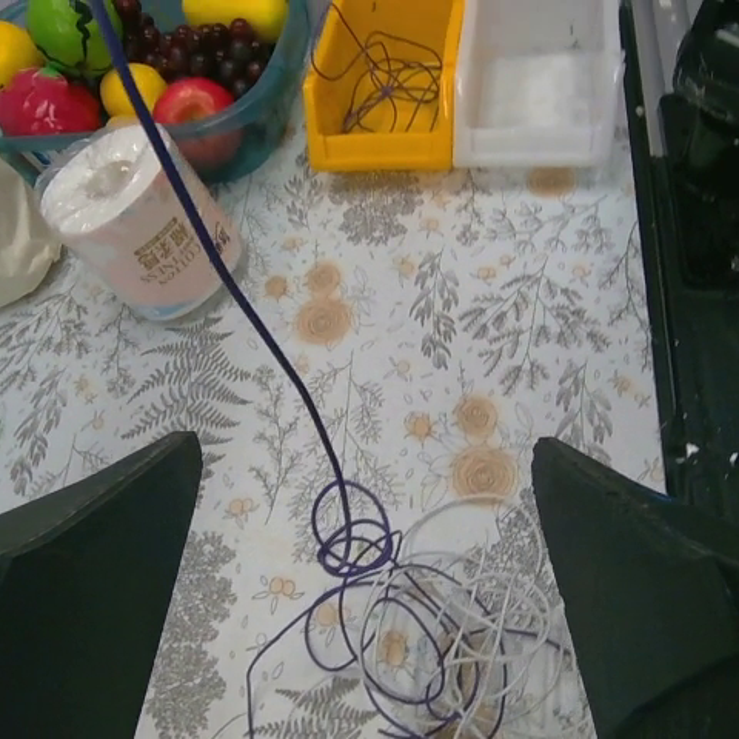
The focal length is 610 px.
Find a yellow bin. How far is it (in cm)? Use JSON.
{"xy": [379, 77], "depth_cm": 57.7}
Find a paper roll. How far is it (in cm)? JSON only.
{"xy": [110, 200], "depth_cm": 40.9}
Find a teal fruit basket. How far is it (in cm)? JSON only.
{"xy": [260, 114], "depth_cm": 49.3}
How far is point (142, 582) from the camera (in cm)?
11.3
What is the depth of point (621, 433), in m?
0.380
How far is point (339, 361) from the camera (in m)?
0.446
